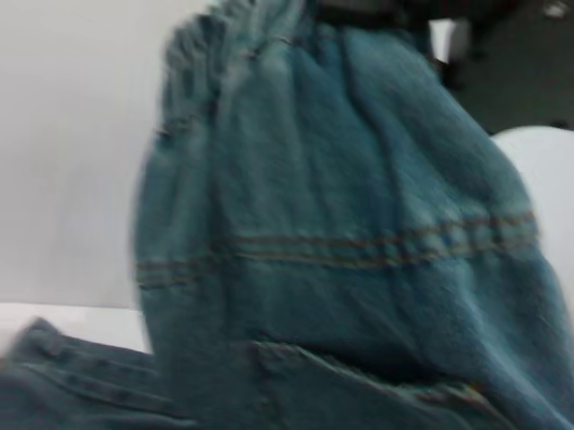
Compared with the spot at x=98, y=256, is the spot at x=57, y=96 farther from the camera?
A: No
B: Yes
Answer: A
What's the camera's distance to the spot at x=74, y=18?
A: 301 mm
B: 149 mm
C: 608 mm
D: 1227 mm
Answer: A
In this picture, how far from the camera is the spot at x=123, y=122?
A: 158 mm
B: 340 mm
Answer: B
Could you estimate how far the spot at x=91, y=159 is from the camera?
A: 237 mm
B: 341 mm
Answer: B
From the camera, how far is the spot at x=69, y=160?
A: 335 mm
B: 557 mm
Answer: A
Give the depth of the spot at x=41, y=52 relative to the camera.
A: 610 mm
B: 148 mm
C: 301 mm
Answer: C
